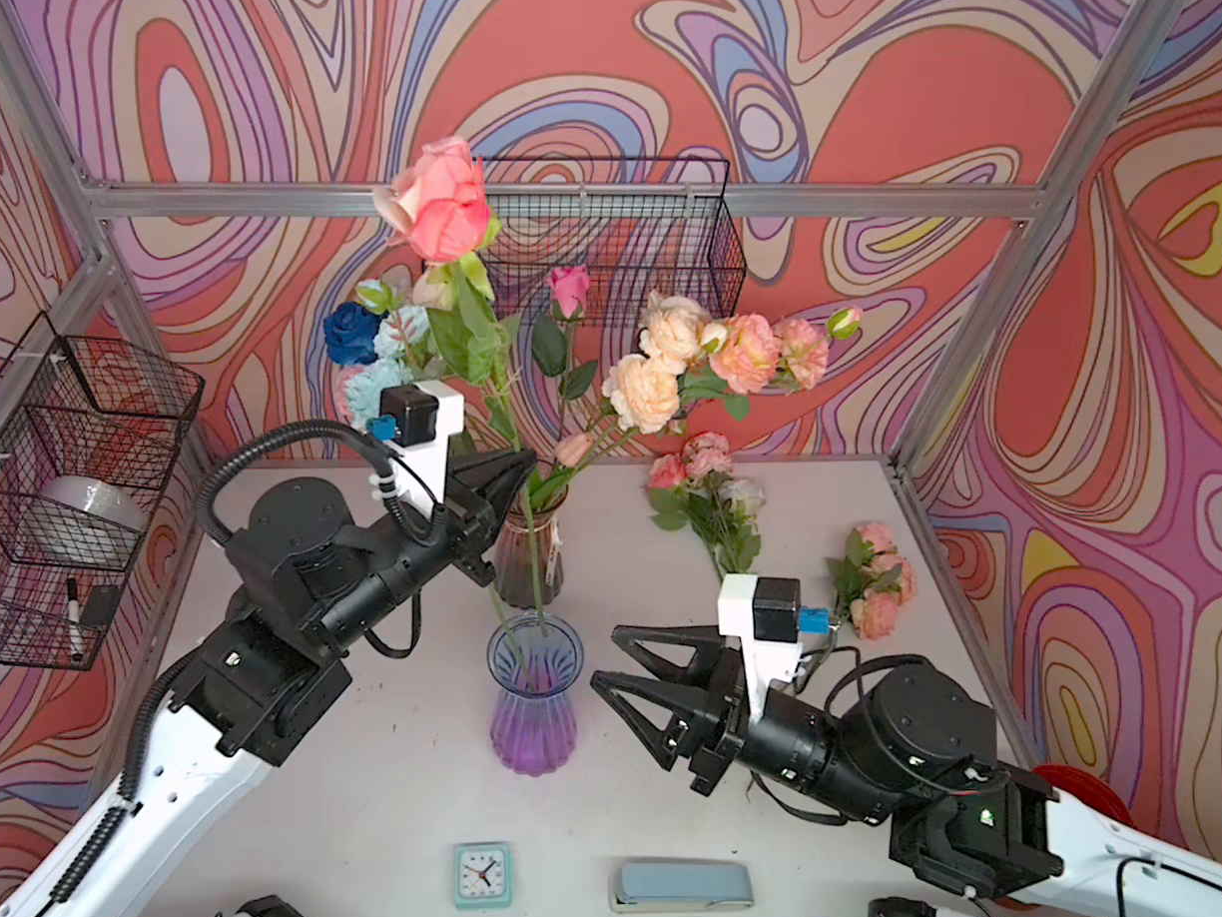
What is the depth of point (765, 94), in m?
0.871
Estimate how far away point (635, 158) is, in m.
0.924
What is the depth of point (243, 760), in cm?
42.8
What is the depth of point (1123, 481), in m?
0.821
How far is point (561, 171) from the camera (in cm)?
93.7
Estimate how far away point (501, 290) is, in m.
1.039
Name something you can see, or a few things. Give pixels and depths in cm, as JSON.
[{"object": "pink tulip bud stem", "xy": [569, 451], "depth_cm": 83.2}, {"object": "pink carnation stem", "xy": [753, 356], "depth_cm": 70.6}, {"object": "cream carnation stem", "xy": [642, 391], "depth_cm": 71.6}, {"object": "small teal alarm clock", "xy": [482, 870], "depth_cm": 79.8}]
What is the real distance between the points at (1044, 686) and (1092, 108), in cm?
70.0
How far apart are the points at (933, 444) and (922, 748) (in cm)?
98.3
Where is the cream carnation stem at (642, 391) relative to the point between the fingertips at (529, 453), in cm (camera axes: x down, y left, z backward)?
-7.7, -11.1, -15.0
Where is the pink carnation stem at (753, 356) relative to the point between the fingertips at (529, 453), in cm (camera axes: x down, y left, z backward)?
-10.9, -21.7, -14.0
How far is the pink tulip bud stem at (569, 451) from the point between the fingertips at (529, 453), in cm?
27.3
